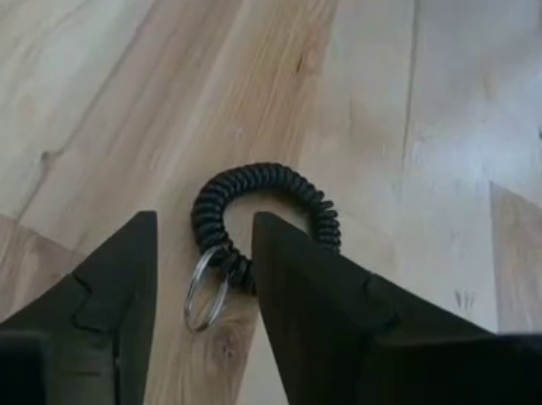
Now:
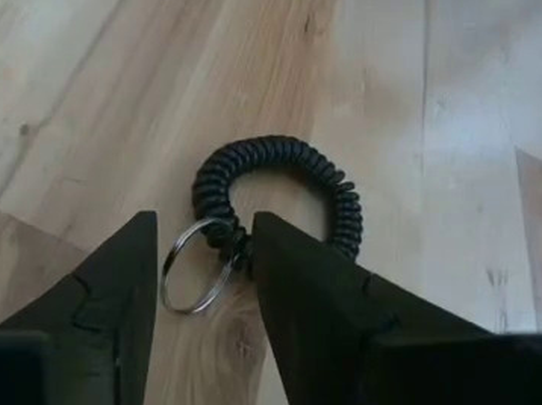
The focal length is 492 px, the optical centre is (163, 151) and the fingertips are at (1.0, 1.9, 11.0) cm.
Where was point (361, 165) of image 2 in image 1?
[343, 194]
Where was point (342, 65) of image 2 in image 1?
[330, 102]
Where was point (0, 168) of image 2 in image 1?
[24, 188]
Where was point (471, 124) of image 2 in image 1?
[449, 158]
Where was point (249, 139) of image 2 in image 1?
[240, 167]
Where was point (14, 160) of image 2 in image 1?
[36, 182]
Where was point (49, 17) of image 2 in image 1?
[68, 57]
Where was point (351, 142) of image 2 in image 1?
[335, 173]
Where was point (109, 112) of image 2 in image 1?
[119, 142]
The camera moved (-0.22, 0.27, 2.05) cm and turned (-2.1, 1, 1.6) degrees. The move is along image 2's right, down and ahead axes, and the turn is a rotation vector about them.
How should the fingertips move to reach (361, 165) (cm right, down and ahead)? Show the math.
Match in image 1: (343, 194)
Lens distortion: small
With the camera's turn undone = (343, 194) rotated by (2.1, -1, -1.6) degrees = (334, 171)
Shift in x = 334 − 361 = -27 px
Pixels from centre = 334 − 163 = 171 px
Depth = (focal length × move right − pixels from centre × move ahead) ÷ shift = (492 × (-0.22) − 171 × 2.05) ÷ (-27) = (-108.24 − 350.55) ÷ (-27) = -458.79 ÷ (-27) = 17.0 cm
Right of the camera = (x − centre x) × depth ÷ focal length = (361 − 163) × 17.0 ÷ 492 = 6.8 cm
Down from the camera = (y − centre y) × depth ÷ focal length = (165 − 151) × 17.0 ÷ 492 = 0.5 cm
From the fingertips = (right, down, depth) − fingertips = (6.8, 0.5, 17.0) − (1.0, 1.9, 11.0) = (5.8, -1.4, 6.0) cm
Would the fingertips close on that exact spot? no
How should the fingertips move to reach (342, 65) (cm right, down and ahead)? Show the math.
Match in image 1: (330, 102)
Lens distortion: small, but the parallax is too slight for a reliable depth
Depth by eye ≈ 18.7 cm
Right of the camera = (x − centre x) × depth ÷ focal length = (342 − 163) × 18.7 ÷ 492 = 6.8 cm
Down from the camera = (y − centre y) × depth ÷ focal length = (65 − 151) × 18.7 ÷ 492 = -3.3 cm
From the fingertips = (right, down, depth) − fingertips = (6.8, -3.3, 18.7) − (1.0, 1.9, 11.0) = (5.8, -5.2, 7.7) cm
Would the fingertips close on that exact spot? no
